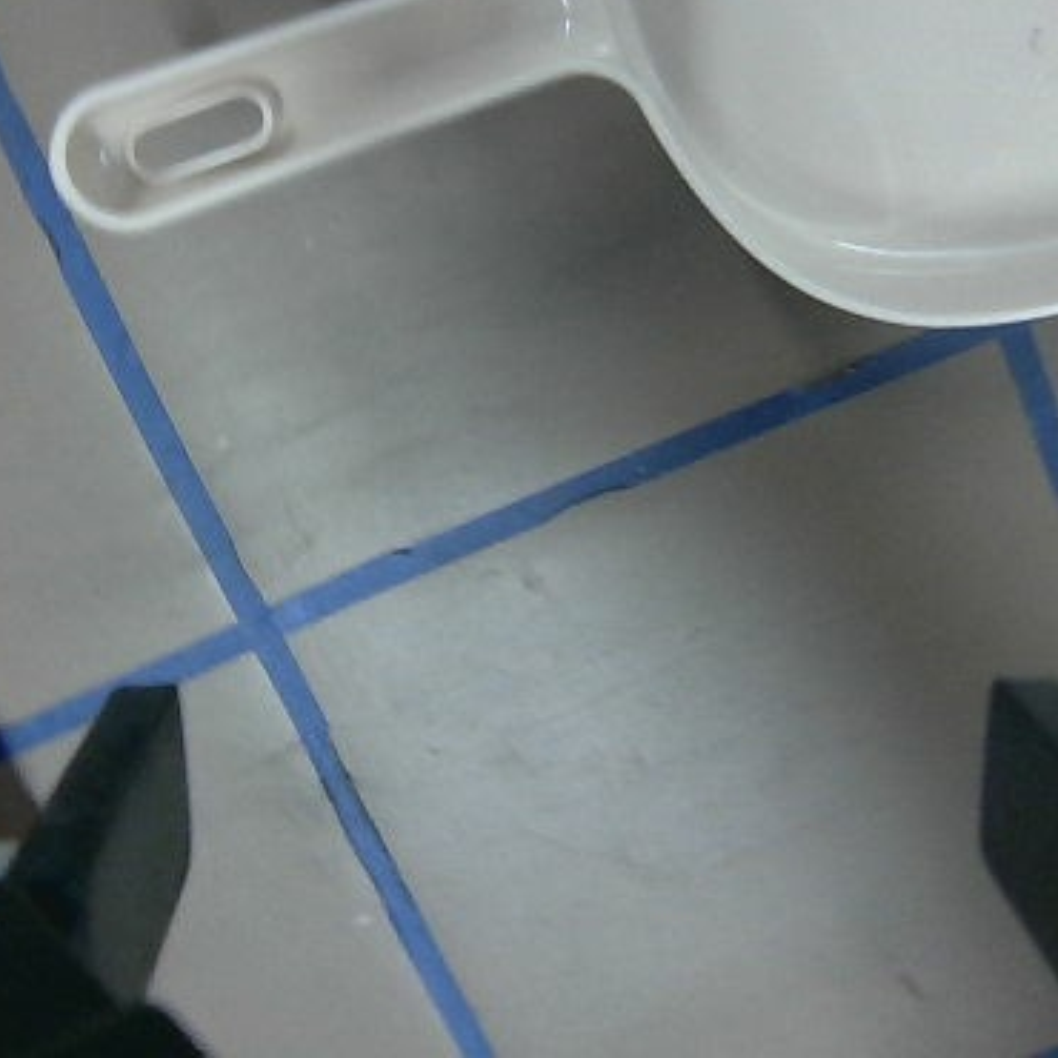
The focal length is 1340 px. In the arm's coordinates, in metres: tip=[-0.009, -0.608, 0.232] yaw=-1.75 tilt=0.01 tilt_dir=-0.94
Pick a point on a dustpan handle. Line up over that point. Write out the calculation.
Dustpan handle: at (158, 144)
Spot straight below the gripper: (544, 342)
Offset right in the picture: about -0.089 m
Offset up in the picture: about 0.060 m
Picture right, in the arm's axes = (cos(yaw), sin(yaw)) = (cos(-1.75), sin(-1.75)) = (-0.178, -0.984)
Picture up, in the arm's axes = (-sin(yaw), cos(yaw)) = (0.984, -0.178)
Move = offset right * picture right + offset up * picture up = -0.089 * (-0.178, -0.984) + 0.060 * (0.984, -0.178) = (0.075, 0.077) m
Target = tip + move = (-0.009, -0.608) + (0.075, 0.077) = (0.066, -0.531) m
Distance to move = sqrt(0.075^2 + 0.077^2) = 0.107 m
Lined up to begin with (within 0.02 m)? 0.107 >= 0.02, so no
